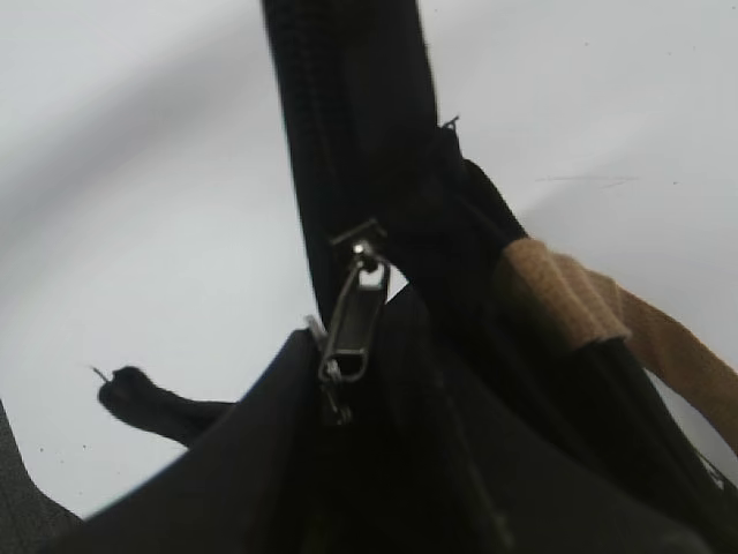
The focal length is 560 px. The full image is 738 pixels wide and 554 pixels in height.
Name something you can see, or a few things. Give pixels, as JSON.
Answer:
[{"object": "zipper", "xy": [352, 328]}]

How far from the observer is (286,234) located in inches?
13.35

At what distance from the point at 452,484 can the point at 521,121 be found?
28.6cm

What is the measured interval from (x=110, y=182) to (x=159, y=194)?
38mm

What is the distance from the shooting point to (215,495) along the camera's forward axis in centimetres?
6.5

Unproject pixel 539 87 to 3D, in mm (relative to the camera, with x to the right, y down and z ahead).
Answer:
(98, -99, 334)

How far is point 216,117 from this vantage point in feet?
1.220

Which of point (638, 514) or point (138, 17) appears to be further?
point (138, 17)

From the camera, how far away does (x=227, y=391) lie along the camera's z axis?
1.047 ft

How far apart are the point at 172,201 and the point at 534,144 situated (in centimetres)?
22.5

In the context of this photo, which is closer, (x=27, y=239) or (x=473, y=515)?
(x=473, y=515)

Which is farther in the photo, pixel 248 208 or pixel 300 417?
pixel 248 208

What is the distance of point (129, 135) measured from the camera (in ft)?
1.251

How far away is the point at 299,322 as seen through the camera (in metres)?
0.322

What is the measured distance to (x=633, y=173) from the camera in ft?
1.016

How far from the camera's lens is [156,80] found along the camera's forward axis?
38.9 cm

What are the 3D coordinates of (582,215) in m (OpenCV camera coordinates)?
(0.115, -0.022, 0.308)

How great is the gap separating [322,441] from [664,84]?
0.985 ft
